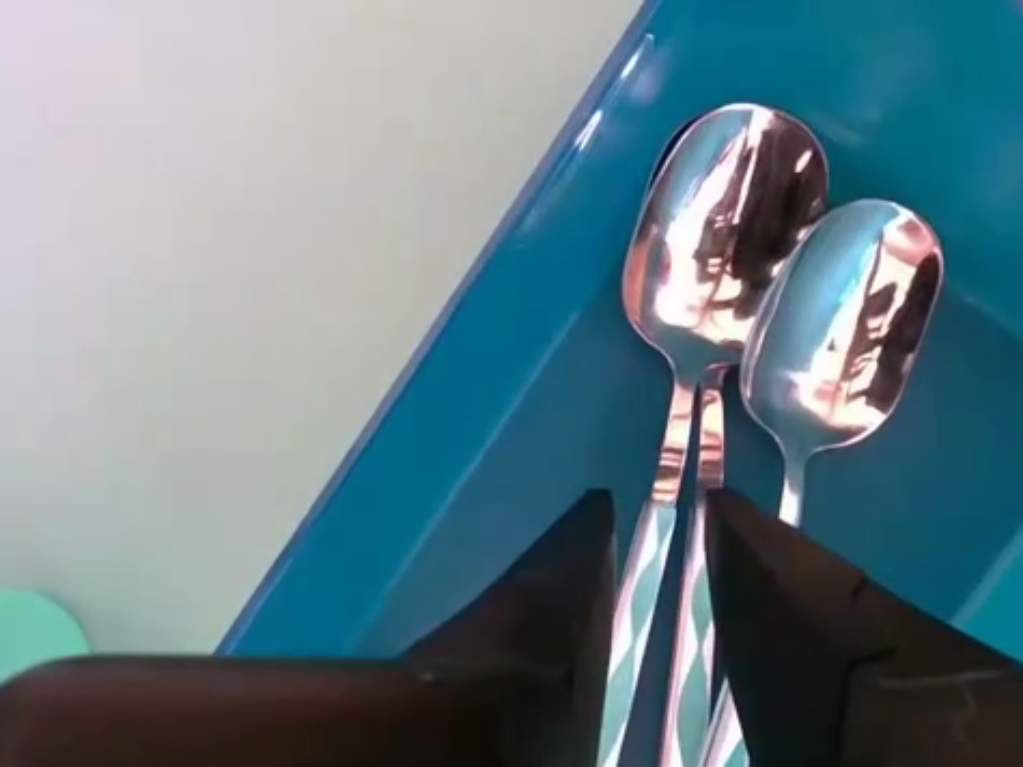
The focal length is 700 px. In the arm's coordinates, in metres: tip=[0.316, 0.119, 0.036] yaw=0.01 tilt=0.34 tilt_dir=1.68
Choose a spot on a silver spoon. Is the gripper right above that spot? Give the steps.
Silver spoon: at (851, 298)
Spot straight below the gripper: (647, 485)
Offset right in the image ~ 0.036 m
Offset up in the image ~ 0.037 m
Image right, in the arm's axes = (cos(yaw), sin(yaw)) = (cos(0.01), sin(0.01)) = (1.000, 0.010)
Image up, in the arm's axes = (-sin(yaw), cos(yaw)) = (-0.010, 1.000)
Move = offset right * image right + offset up * image up = 0.036 * (1.000, 0.010) + 0.037 * (-0.010, 1.000) = (0.036, 0.037) m
New position = tip + move = (0.316, 0.119) + (0.036, 0.037) = (0.352, 0.156) m
Distance to move = sqrt(0.036**2 + 0.037**2) = 0.052 m
Lined up (within 0.02 m)? 0.052 >= 0.02, so no
